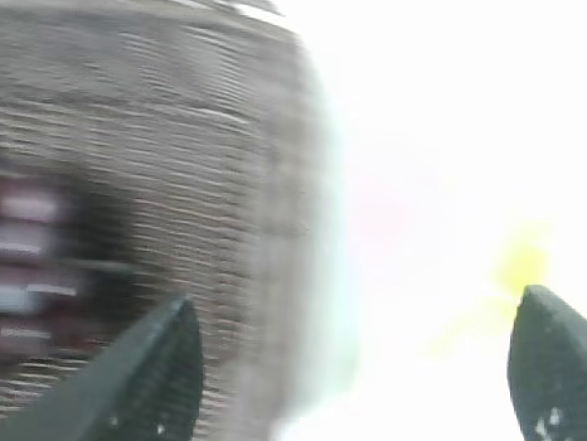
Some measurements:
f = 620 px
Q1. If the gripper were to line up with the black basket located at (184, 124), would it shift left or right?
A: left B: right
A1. A: left

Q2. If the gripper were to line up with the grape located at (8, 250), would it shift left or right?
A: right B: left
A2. B: left

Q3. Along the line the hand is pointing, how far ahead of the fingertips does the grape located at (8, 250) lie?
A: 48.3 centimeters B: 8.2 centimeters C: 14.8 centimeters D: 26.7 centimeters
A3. C: 14.8 centimeters

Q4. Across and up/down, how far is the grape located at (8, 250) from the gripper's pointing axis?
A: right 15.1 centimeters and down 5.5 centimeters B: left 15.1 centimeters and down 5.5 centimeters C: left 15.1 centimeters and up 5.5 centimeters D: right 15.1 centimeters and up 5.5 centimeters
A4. B: left 15.1 centimeters and down 5.5 centimeters

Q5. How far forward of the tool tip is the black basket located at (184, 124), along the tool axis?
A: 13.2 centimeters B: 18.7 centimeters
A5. B: 18.7 centimeters

